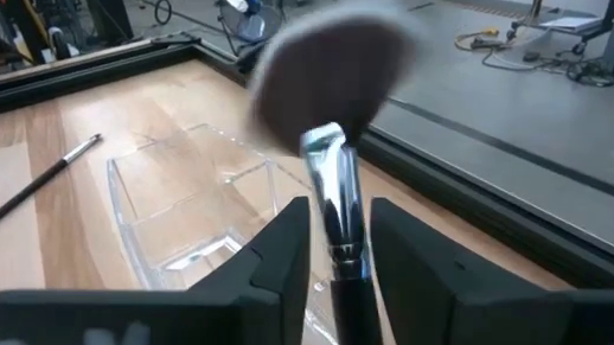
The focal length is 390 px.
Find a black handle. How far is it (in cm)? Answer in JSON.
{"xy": [353, 295], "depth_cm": 9.5}
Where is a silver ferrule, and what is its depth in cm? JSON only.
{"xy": [330, 155], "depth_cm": 10.2}
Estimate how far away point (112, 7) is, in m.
3.47
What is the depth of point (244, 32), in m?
3.17
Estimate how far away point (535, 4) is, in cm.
299.5
